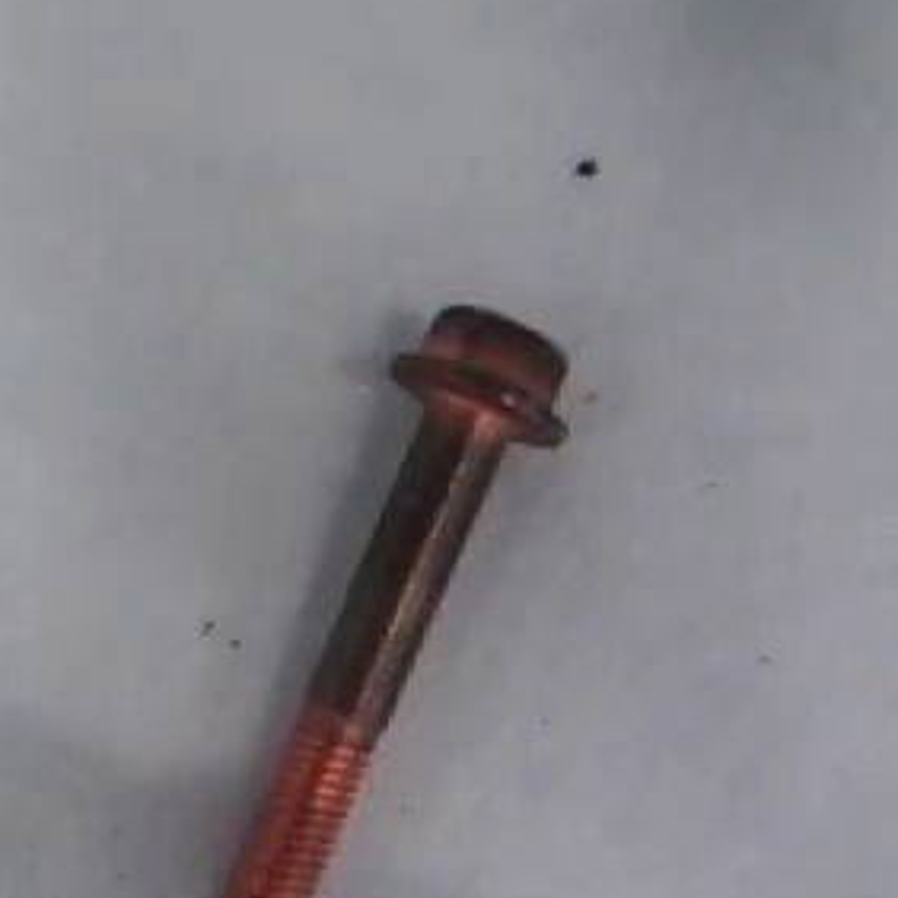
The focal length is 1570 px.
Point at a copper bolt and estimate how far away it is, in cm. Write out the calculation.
Pixel: (402, 632)
Opposite edges: (239, 850), (518, 324)
Apparent size = √((518 - 239)² + (850 - 324)²) = 595 px
Actual size ≈ 6.4 cm
Depth = focal length × actual size / apparent size = 1570 × 6.4 / 595 = 16.9 cm
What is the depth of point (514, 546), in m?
0.18
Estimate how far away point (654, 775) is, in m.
0.18
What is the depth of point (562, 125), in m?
0.18
